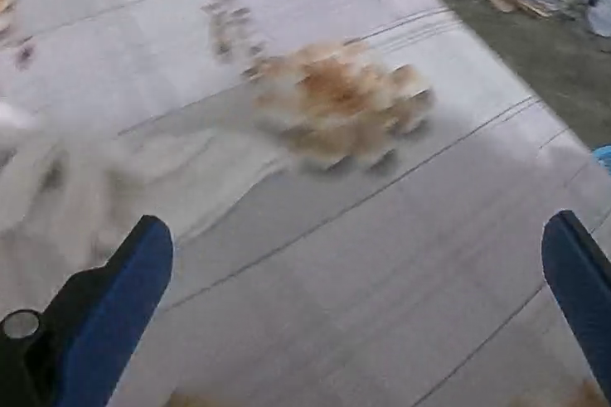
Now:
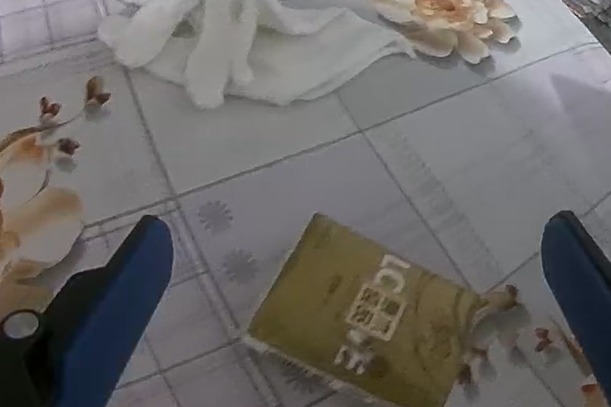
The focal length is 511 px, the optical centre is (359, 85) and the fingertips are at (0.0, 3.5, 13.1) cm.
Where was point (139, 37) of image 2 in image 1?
[7, 198]
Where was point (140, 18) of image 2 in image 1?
[7, 175]
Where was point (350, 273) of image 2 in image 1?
out of view
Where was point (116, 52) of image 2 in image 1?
out of view
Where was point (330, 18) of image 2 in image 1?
[199, 146]
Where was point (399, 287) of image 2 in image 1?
out of view
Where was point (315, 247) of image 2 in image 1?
out of view
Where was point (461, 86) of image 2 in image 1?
[357, 196]
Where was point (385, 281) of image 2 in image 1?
out of view
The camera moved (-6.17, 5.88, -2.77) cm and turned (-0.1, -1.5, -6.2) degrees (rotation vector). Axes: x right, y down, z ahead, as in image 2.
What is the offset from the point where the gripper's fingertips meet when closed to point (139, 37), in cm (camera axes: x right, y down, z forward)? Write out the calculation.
In image 1: (7, 198)
Lens distortion: too large to triangulate
Depth by eye ≈ 23.0 cm
Right of the camera ≈ -10.6 cm
Down from the camera ≈ -2.3 cm
Offset = (right, down, depth) - fingertips = (-10.6, -2.3, 23.0) - (0.0, 3.5, 13.1) = (-10.6, -5.8, 9.9) cm
Between the fingers? no
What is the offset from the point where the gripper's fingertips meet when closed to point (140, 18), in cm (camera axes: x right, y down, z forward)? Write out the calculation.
In image 1: (7, 175)
Lens distortion: too large to triangulate
Depth by eye ≈ 23.6 cm
Right of the camera ≈ -10.9 cm
Down from the camera ≈ -3.3 cm
Offset = (right, down, depth) - fingertips = (-10.9, -3.3, 23.6) - (0.0, 3.5, 13.1) = (-10.9, -6.8, 10.5) cm
Between the fingers? no
